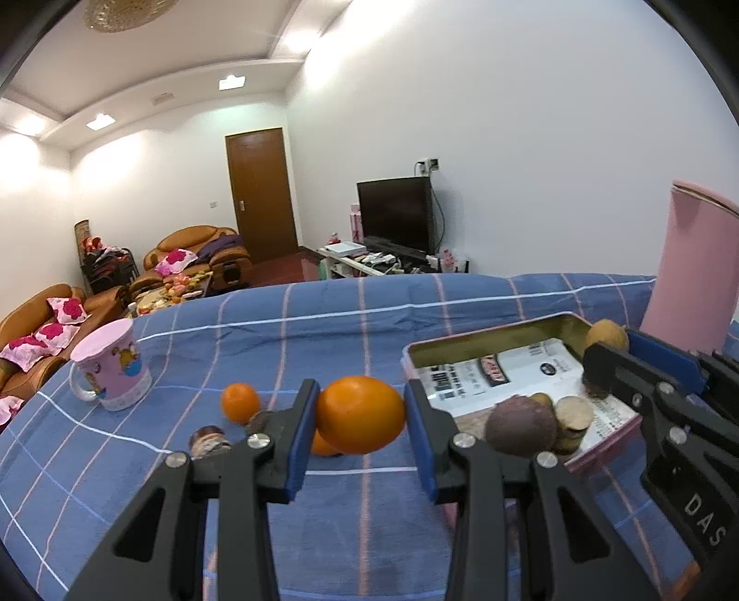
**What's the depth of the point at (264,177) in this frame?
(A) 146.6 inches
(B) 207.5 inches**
(A)

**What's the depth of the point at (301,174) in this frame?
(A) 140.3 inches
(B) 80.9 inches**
(A)

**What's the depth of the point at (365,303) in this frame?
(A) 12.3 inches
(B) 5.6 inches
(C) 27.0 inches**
(A)

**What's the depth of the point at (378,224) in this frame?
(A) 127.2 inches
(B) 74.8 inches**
(B)

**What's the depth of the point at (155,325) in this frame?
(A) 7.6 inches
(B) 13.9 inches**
(B)

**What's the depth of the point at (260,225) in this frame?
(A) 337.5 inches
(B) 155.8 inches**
(B)

